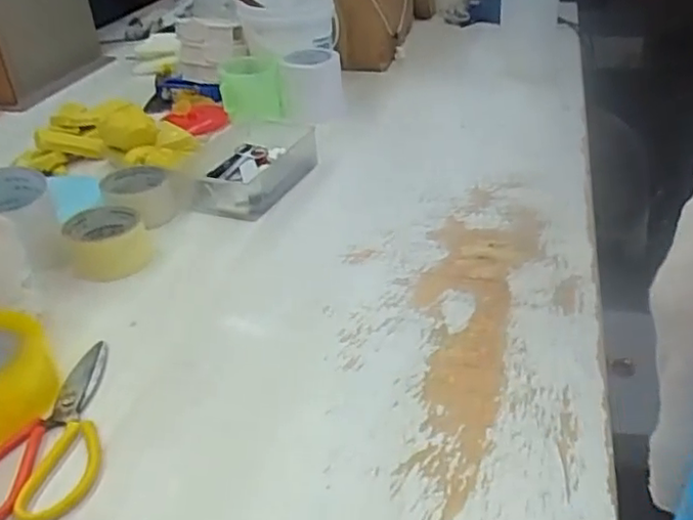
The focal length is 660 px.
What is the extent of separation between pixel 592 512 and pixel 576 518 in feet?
0.045

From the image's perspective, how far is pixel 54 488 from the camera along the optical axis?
0.560 metres

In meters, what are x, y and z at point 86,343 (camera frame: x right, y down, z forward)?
(-0.259, 0.084, 0.708)

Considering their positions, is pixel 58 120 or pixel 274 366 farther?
pixel 58 120

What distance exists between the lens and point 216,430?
0.606 meters

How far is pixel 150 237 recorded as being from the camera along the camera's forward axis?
86.5cm

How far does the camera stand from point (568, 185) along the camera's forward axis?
3.830 feet

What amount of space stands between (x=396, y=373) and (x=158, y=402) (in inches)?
8.74

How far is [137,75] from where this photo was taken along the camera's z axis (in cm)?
145.3

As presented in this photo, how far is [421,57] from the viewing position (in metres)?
1.453

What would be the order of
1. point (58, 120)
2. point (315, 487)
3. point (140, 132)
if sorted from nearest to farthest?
point (315, 487) → point (140, 132) → point (58, 120)

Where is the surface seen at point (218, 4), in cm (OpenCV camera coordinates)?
(-26.0, -53.0, 139.1)

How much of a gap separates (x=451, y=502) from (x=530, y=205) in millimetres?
493

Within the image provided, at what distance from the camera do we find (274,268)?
815 millimetres

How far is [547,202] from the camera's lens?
0.896 metres

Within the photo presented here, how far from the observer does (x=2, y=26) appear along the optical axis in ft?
5.114

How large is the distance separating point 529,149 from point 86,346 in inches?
32.83

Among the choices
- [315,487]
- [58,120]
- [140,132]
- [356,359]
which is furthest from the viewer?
[58,120]

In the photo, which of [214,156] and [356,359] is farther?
[214,156]

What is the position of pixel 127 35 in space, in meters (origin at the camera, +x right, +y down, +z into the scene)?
(-0.529, -0.553, 1.677)

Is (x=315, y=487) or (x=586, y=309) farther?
(x=586, y=309)

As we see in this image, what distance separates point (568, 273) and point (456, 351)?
189 mm

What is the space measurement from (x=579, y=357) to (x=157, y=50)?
3.896ft
